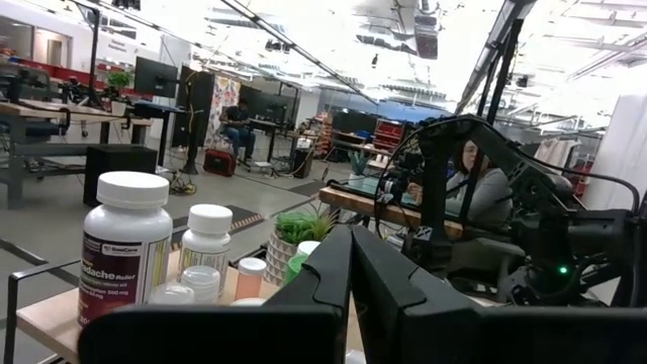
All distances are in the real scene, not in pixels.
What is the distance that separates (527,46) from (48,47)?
657.0 cm

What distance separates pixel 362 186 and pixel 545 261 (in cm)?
152.7

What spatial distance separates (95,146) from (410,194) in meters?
2.81

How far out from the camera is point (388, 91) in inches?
216.84

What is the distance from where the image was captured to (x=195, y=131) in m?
4.72

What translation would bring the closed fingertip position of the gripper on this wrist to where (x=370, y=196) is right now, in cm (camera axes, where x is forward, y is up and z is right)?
(177.1, -5.0, 24.7)

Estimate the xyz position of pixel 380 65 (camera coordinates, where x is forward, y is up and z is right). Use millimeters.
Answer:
(5408, 1975, 910)

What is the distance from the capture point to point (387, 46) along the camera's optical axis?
5.17 metres

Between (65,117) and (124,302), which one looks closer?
(124,302)

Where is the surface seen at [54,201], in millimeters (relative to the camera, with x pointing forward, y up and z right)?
(2970, -157, -2492)

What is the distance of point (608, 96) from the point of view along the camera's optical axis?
445.8cm

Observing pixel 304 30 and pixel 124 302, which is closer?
pixel 124 302

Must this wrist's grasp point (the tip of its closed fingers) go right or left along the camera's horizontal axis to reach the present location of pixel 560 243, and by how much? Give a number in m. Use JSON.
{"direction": "right", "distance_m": 0.364}

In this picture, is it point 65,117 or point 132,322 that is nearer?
point 132,322

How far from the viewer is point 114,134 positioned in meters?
3.82

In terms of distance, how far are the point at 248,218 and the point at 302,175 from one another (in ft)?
8.30

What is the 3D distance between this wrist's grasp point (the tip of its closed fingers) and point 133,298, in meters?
0.23

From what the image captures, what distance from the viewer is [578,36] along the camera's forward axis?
13.429 feet

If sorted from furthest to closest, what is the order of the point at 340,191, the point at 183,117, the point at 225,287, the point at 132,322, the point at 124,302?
the point at 183,117 > the point at 340,191 > the point at 225,287 > the point at 124,302 > the point at 132,322

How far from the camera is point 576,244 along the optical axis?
19.62 inches

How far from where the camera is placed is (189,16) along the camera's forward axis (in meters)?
5.24

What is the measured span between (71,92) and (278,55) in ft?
10.54

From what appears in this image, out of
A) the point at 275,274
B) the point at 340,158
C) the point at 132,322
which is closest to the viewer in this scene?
the point at 132,322

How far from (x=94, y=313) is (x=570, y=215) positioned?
62.1 centimetres

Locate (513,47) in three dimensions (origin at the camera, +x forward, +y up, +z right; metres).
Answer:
(1.652, 0.701, 0.955)

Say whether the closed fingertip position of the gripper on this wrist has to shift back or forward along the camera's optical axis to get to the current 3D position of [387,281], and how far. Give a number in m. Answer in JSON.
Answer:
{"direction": "back", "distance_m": 0.041}

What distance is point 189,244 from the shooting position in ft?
1.08
